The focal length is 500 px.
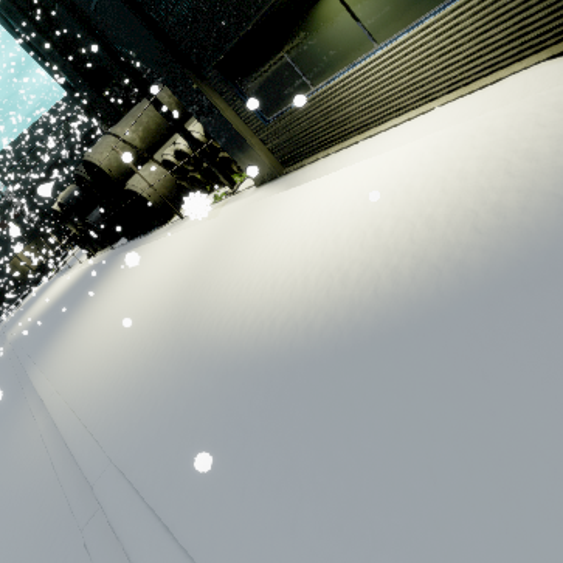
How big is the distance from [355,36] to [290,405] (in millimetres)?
5576

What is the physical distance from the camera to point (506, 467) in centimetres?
258

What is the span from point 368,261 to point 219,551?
2.77 m

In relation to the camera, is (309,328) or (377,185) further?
(377,185)

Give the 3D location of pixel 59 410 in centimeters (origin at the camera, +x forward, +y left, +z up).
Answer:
(832, 390, -225)

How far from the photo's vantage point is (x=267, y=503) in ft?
11.1

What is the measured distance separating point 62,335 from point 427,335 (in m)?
13.0

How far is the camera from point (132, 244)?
766 inches

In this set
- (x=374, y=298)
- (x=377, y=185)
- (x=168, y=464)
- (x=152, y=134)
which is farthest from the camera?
(x=152, y=134)

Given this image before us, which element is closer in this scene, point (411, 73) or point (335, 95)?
point (411, 73)

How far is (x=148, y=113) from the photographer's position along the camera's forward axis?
1733 centimetres

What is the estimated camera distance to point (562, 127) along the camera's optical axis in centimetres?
436

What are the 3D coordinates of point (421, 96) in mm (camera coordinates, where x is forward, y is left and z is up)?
(7292, -1917, 2634)

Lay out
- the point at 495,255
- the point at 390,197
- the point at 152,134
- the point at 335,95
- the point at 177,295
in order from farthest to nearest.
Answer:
the point at 152,134, the point at 177,295, the point at 335,95, the point at 390,197, the point at 495,255

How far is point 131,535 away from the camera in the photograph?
409 centimetres

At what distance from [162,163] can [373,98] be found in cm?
1045

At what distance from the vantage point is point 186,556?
3.52m

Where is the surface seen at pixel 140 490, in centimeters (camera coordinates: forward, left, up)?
(460, 133, -194)

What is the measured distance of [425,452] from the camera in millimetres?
2916

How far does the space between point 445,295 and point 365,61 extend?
482 cm

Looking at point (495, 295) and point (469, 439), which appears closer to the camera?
point (469, 439)

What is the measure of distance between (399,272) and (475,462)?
194cm

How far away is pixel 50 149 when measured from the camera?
62607 mm
